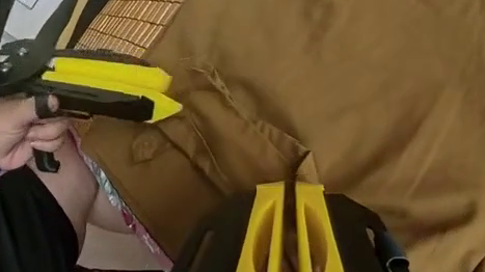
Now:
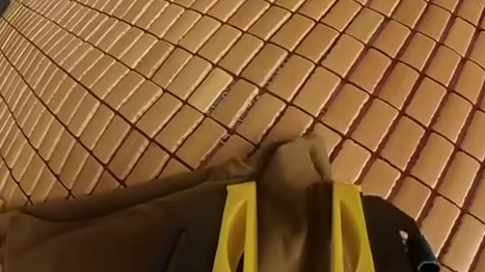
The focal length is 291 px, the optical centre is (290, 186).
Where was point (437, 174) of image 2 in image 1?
out of view
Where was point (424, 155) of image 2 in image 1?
out of view
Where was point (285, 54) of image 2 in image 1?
out of view
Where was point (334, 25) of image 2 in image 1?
out of view
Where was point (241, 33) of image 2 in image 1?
out of view
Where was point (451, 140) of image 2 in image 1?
out of view
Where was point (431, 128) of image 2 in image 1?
out of view
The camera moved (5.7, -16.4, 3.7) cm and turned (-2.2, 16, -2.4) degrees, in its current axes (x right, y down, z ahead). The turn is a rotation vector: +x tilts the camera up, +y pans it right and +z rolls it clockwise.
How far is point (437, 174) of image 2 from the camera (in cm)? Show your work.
Same point in image 1: out of view, so can't triangulate
Depth ≈ 17.8 cm
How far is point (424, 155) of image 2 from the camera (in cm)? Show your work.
Same point in image 1: out of view, so can't triangulate
Depth ≈ 18.2 cm
